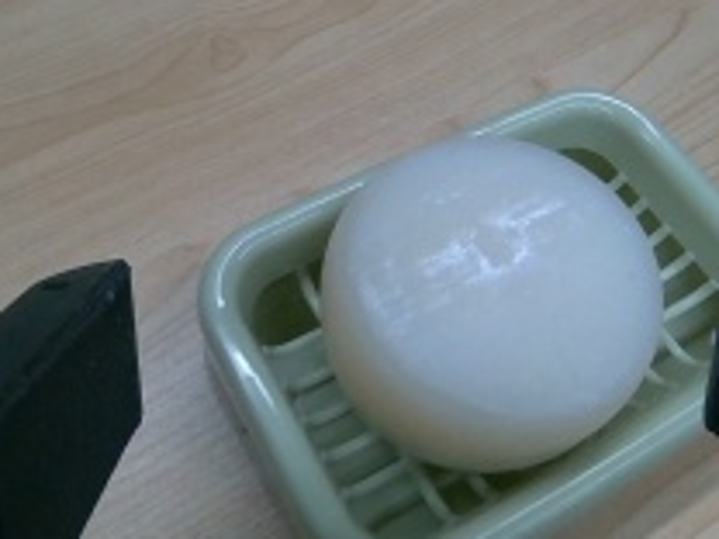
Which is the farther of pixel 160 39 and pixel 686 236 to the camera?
pixel 160 39

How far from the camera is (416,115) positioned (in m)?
0.224

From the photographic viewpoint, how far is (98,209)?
0.655 feet

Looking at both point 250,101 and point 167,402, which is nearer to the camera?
point 167,402

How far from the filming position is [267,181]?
0.683 feet

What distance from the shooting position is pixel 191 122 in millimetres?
216

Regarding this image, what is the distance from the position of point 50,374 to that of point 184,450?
0.104 metres

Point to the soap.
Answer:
(489, 302)

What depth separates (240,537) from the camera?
164 millimetres

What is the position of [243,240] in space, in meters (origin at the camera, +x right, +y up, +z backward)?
(-0.025, 0.006, -0.162)

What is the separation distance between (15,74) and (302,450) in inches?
5.96

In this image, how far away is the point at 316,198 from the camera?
0.169m

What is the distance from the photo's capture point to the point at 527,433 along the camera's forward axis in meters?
0.133

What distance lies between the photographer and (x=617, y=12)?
9.91 inches

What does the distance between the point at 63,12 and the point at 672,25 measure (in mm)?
198

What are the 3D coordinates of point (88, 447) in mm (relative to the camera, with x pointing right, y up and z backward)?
(-30, -19, -81)

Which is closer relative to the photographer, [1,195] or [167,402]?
[167,402]

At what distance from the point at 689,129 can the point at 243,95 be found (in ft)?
0.445
